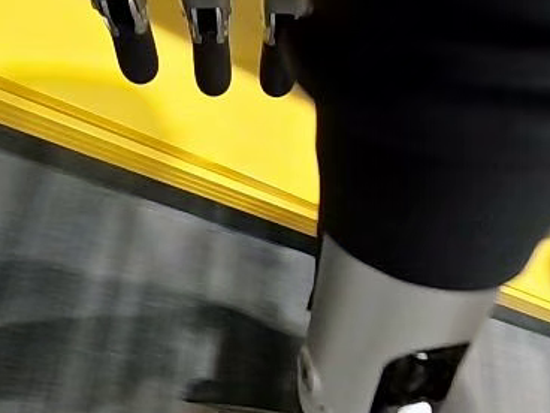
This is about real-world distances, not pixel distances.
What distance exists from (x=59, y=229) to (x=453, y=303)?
0.593 m

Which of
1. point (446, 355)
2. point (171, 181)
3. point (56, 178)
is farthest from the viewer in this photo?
point (56, 178)

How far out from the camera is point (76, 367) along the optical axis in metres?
0.562

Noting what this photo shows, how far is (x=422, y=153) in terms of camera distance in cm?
6.4

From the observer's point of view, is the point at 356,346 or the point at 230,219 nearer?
the point at 356,346

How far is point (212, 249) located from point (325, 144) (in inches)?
24.28

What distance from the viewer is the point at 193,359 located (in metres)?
0.632

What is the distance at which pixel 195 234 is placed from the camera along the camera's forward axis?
673 millimetres

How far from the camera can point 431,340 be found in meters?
0.093

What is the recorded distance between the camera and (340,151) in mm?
73

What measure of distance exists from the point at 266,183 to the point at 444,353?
346mm

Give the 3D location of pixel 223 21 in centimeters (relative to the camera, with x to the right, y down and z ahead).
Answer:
(-1.8, -6.4, 15.6)

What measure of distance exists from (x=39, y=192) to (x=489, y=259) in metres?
0.616

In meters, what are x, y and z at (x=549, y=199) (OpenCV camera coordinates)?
(0.040, -0.001, 0.068)

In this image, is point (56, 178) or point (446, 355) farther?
point (56, 178)

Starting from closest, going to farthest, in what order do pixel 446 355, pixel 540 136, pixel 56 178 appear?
pixel 540 136, pixel 446 355, pixel 56 178

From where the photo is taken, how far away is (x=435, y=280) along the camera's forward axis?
7.9 centimetres

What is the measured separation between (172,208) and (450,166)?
2.054 feet

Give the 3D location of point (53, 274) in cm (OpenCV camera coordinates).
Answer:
(-28.2, 8.6, 57.2)

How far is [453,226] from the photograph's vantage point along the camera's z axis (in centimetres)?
7.1

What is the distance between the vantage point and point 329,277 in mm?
95

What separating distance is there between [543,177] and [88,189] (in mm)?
624

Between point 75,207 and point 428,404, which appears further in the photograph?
point 75,207
